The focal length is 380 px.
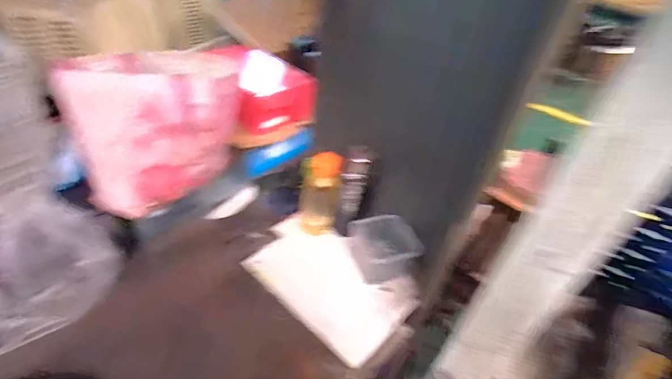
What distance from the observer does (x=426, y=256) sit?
2.662 feet

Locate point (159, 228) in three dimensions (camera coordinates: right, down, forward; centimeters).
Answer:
(-39.1, 8.7, 81.6)

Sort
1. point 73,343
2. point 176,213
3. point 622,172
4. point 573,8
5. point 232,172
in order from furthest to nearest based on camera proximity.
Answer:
1. point 232,172
2. point 176,213
3. point 73,343
4. point 573,8
5. point 622,172

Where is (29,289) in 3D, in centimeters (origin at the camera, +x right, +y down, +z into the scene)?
(-58.9, 19.3, 69.6)

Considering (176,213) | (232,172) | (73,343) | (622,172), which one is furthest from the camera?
(232,172)

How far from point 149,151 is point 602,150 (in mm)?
696

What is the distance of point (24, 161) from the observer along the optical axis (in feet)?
2.475

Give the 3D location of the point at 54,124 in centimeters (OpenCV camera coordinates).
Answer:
(-59.3, -13.5, 77.1)

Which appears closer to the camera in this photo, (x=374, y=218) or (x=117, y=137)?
(x=117, y=137)

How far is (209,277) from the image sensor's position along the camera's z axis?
818 millimetres

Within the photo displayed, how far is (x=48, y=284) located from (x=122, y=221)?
0.174 m

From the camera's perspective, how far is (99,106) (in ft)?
2.211

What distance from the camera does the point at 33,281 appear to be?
70.8 cm

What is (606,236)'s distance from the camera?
348 mm

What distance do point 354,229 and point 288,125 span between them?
348 mm

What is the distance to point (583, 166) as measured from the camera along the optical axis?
0.332 m

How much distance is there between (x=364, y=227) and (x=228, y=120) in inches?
15.12

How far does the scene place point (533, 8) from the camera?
586 mm

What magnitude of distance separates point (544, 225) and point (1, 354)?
848 mm

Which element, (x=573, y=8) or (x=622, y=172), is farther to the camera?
(x=573, y=8)

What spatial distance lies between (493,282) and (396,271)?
1.264 ft

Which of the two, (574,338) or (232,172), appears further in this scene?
(232,172)

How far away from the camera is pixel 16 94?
0.702 meters
